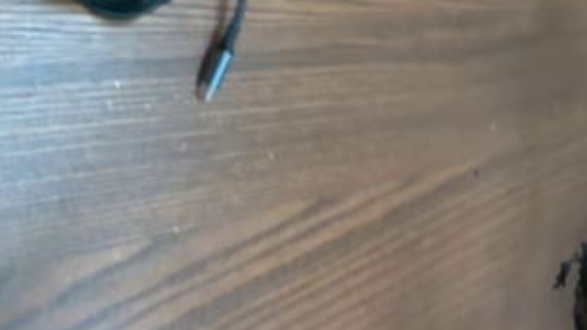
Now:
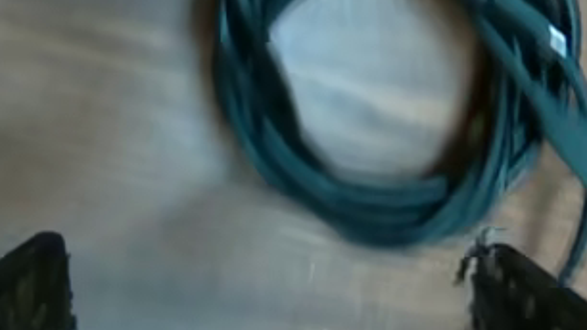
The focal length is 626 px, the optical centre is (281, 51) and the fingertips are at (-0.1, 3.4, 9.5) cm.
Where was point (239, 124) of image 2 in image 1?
out of view
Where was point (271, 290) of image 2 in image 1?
[73, 65]
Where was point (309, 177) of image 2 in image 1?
out of view
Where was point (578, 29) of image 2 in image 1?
out of view
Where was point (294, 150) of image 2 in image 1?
out of view
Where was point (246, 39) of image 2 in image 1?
out of view
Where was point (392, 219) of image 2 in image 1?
out of view
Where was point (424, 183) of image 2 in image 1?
out of view
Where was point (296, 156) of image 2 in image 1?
out of view
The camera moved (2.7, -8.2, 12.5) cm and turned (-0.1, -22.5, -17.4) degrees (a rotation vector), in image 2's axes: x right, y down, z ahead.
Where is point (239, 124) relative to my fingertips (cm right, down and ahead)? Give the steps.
Same point in image 1: out of view, so can't triangulate
Depth ≈ 17.8 cm
Right of the camera = (x - centre x) × depth / focal length = (239 - 281) × 17.8 / 626 = -1.2 cm
Down from the camera = (y - centre y) × depth / focal length = (124 - 51) × 17.8 / 626 = 2.1 cm
Offset = (right, down, depth) - fingertips = (-1.2, 2.1, 17.8) - (-0.1, 3.4, 9.5) = (-1.1, -1.3, 8.3) cm
Between the fingers? no
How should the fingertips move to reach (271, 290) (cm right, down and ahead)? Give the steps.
Same point in image 1: (73, 65)
Lens distortion: small
With the camera's turn undone = (73, 65) rotated by (0.1, 22.5, 17.4) degrees = (328, 40)
Parallax in y = 40 - 290 = -250 px
Pixels from centre = 40 - 51 = -11 px
Depth = (focal length × move down - pixels from centre × move ahead) / parallax = (626 × (-8.2) - (-11) × 12.5) / (-250) = (-5133.2 - (-137.5)) / (-250) = -4995.7 / (-250) = 20.0 cm
Right of the camera = (x - centre x) × depth / focal length = (271 - 281) × 20.0 / 626 = -0.3 cm
Down from the camera = (y - centre y) × depth / focal length = (290 - 51) × 20.0 / 626 = 7.6 cm
Offset = (right, down, depth) - fingertips = (-0.3, 7.6, 20.0) - (-0.1, 3.4, 9.5) = (-0.2, 4.2, 10.5) cm
Between the fingers? no
